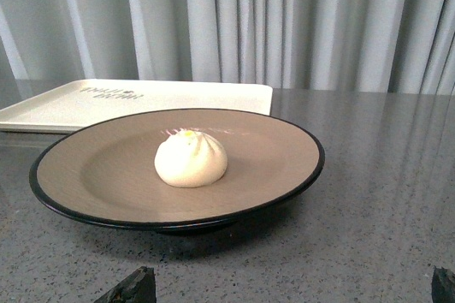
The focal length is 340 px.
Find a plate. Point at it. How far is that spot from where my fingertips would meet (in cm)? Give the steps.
Where the fingertips would meet: pixel (285, 277), depth ≈ 10.0 cm
Plate: pixel (96, 177), depth ≈ 26.5 cm
Ahead = object depth - fingertip depth = 26.5 - 10.0 = 16.5 cm
Right of the fingertips ≈ -13.5 cm
Down from the fingertips ≈ -4.1 cm
Distance = √(ahead² + right² + down²) = √(16.5² + (-13.5)² + (-4.1)²) = 21.7 cm
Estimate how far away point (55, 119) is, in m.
0.496
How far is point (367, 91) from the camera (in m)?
0.701
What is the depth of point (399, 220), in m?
0.280
